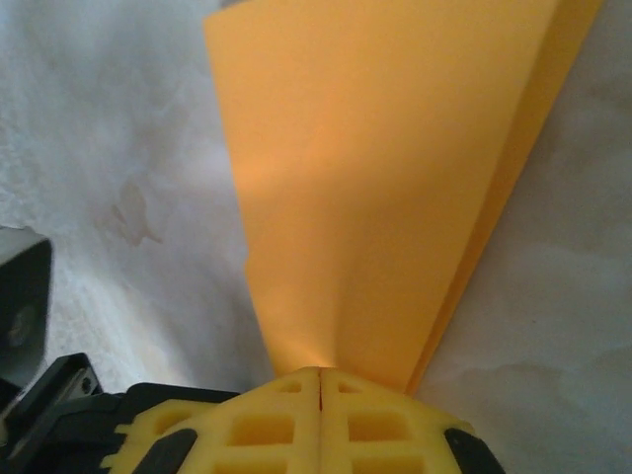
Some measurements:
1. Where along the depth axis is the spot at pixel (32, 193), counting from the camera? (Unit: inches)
10.9 in
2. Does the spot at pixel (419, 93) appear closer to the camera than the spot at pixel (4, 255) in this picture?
Yes
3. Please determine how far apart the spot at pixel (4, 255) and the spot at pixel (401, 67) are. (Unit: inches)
3.5 in
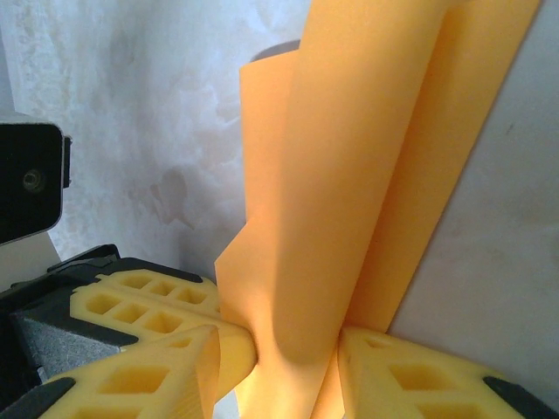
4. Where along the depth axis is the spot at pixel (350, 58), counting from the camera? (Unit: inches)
2.7 in
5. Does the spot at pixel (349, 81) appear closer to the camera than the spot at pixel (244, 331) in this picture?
Yes
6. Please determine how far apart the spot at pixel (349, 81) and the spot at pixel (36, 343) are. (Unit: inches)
4.7 in
